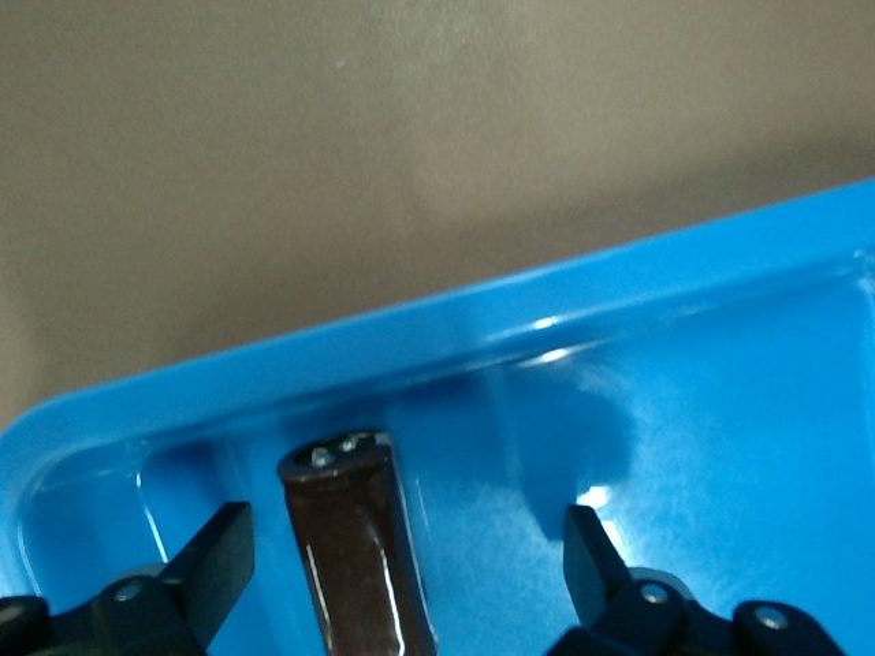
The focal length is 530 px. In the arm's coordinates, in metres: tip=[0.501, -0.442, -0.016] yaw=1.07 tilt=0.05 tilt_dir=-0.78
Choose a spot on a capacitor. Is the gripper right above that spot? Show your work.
Capacitor: at (353, 547)
Spot straight below the gripper: (408, 534)
Offset right in the picture ~ -0.010 m
Offset up in the picture ~ 0.018 m (measured in the arm's xy plane; from this camera angle, the point appears below the landing spot)
Picture right, in the arm's axes = (cos(yaw), sin(yaw)) = (cos(1.07), sin(1.07)) = (0.480, 0.877)
Picture up, in the arm's axes = (-sin(yaw), cos(yaw)) = (-0.877, 0.480)
Move = offset right * picture right + offset up * picture up = -0.010 * (0.480, 0.877) + 0.018 * (-0.877, 0.480) = (-0.021, 0.000) m
Goal = tip + move = (0.501, -0.442) + (-0.021, 0.000) = (0.480, -0.442) m
Length of the move = sqrt((-0.021)**2 + 0.000**2) = 0.021 m
Lined up (within 0.02 m)? 0.021 >= 0.02, so no
